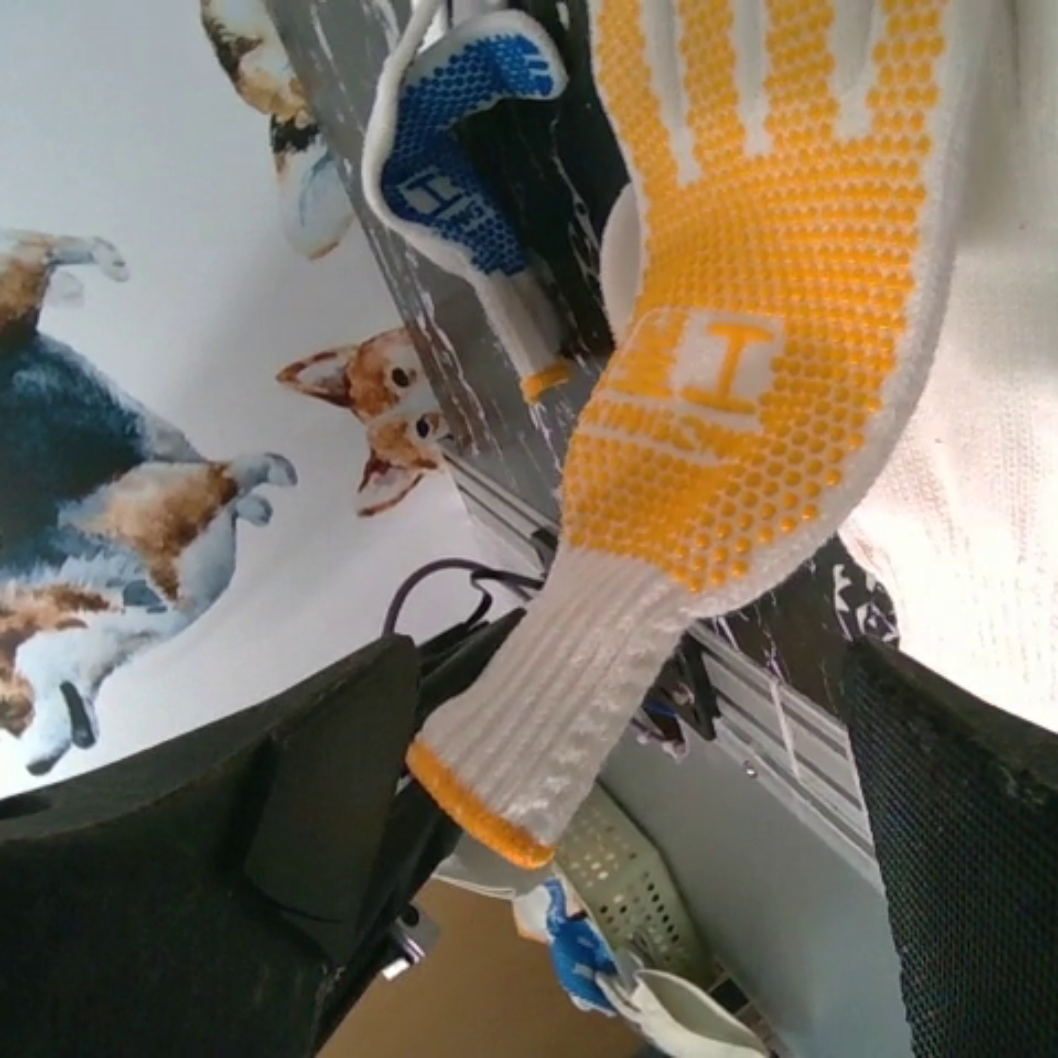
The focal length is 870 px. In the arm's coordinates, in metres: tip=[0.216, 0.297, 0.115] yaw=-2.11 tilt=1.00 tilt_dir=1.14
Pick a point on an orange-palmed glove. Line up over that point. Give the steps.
Orange-palmed glove: at (792, 131)
Going straight down, the gripper lands at: (752, 583)
Gap right in the image ≈ -0.059 m (as if seen from straight overhead; perspective puts the point's pixel right of the landing spot)
Gap up in the image ≈ 0.043 m
Image right, in the arm's axes = (cos(yaw), sin(yaw)) = (cos(-2.11), sin(-2.11)) = (-0.513, -0.858)
Image up, in the arm's axes = (-sin(yaw), cos(yaw)) = (0.858, -0.513)
Move = gap right × image right + gap up × image up = -0.059 × (-0.513, -0.858) + 0.043 × (0.858, -0.513) = (0.067, 0.029) m
Goal = tip + move = (0.216, 0.297) + (0.067, 0.029) = (0.283, 0.326) m
Length of the move = √(0.067² + 0.029²) = 0.073 m
Lined up before moving (within 0.02 m)? 0.073 ≥ 0.02, so no
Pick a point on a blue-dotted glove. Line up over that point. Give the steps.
Blue-dotted glove: at (426, 192)
Going straight down, the gripper lands at: (752, 583)
Gap right in the image ≈ -0.255 m
Gap up in the image ≈ -0.073 m (as if seen from straight overhead; perspective puts the point's pixel above the landing spot)
Image right, in the arm's axes = (cos(yaw), sin(yaw)) = (cos(-2.11), sin(-2.11)) = (-0.513, -0.858)
Image up, in the arm's axes = (-sin(yaw), cos(yaw)) = (0.858, -0.513)
Move = gap right × image right + gap up × image up = -0.255 × (-0.513, -0.858) + (-0.073) × (0.858, -0.513) = (0.068, 0.256) m
Goal = tip + move = (0.216, 0.297) + (0.068, 0.256) = (0.284, 0.553) m
Length of the move = √(0.068² + 0.256²) = 0.265 m
Lined up before moving (within 0.02 m)? 0.265 ≥ 0.02, so no
